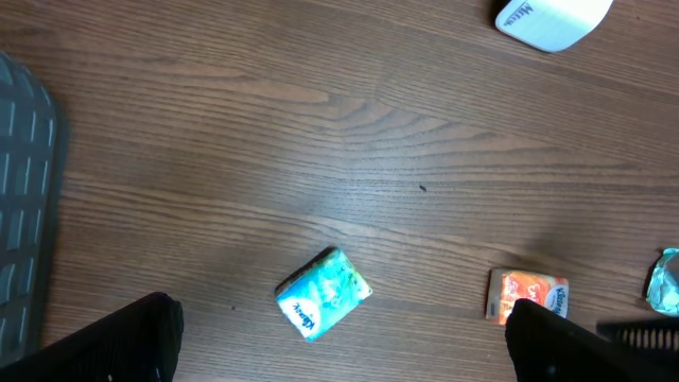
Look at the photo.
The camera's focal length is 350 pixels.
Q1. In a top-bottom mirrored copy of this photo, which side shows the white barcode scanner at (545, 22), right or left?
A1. right

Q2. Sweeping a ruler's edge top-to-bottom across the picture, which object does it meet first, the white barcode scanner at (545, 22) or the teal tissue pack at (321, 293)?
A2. the white barcode scanner

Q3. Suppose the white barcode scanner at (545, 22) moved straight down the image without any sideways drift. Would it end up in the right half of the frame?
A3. yes

